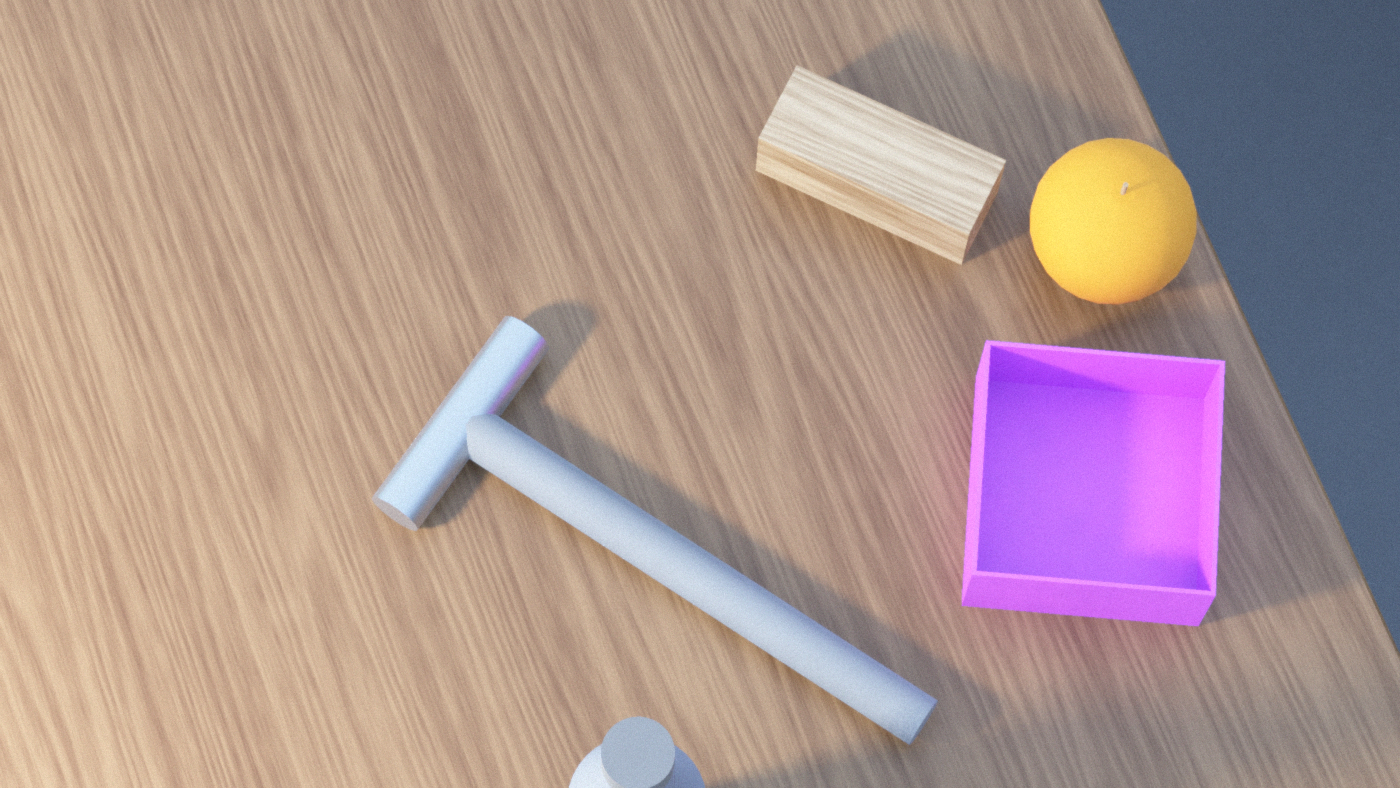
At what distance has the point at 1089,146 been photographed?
1.75 metres

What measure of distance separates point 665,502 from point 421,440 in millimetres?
121

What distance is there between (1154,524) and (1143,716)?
9.4cm

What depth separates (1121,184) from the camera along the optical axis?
1731 millimetres

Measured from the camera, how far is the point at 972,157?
1.77m

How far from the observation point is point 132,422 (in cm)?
176.1

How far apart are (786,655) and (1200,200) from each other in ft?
3.49

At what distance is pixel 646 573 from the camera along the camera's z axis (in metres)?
1.73

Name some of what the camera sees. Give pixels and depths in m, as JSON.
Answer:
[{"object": "block", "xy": [879, 164], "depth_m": 1.767}, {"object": "hammer", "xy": [626, 530], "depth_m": 1.722}]

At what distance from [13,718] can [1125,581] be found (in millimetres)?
529

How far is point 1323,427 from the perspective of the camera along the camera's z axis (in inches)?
103.62

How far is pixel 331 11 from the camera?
1.83 m

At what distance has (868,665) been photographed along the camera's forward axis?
1705 mm

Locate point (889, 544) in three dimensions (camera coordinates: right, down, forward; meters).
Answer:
(0.091, 0.072, 1.749)

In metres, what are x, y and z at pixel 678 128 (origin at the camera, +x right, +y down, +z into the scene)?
(-0.011, -0.132, 1.816)
